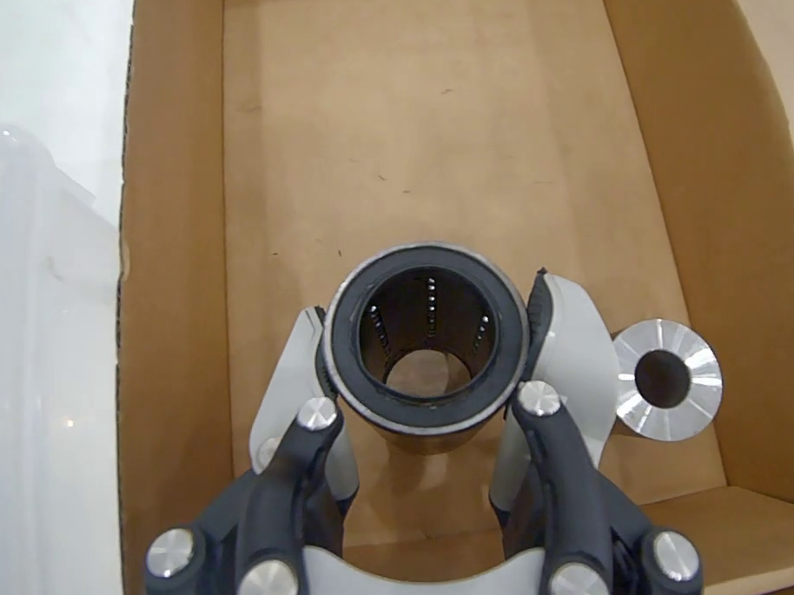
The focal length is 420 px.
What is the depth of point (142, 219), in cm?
12.6
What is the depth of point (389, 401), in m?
0.100
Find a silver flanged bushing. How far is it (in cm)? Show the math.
Location: (665, 381)
Opposite edges: (666, 320), (671, 440)
Size in the image = √((671 − 666)² + (440 − 320)²) = 120 px
Actual size ≈ 3.8 cm
Distance from the camera = focal length × actual size ÷ size in the image = 420 × 3.8 ÷ 120 = 13.3 cm
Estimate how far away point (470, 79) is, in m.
0.206
